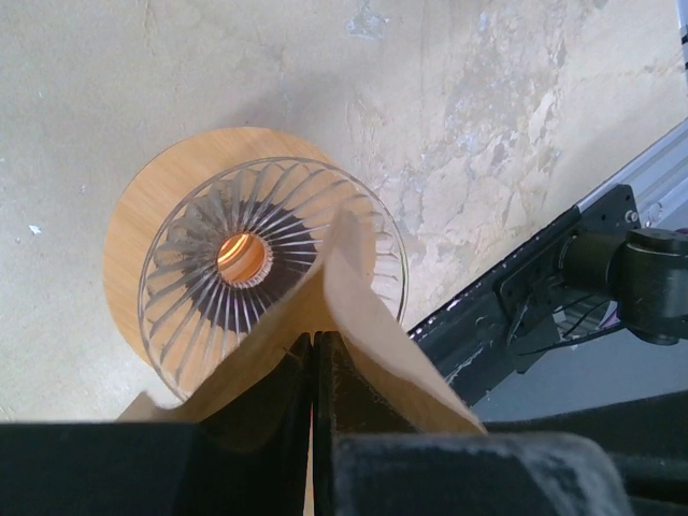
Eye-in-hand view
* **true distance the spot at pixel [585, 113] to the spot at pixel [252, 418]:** 492 mm
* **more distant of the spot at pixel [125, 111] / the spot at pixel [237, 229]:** the spot at pixel [125, 111]
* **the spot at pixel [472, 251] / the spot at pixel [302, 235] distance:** 262 mm
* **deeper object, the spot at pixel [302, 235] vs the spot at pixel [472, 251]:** the spot at pixel [472, 251]
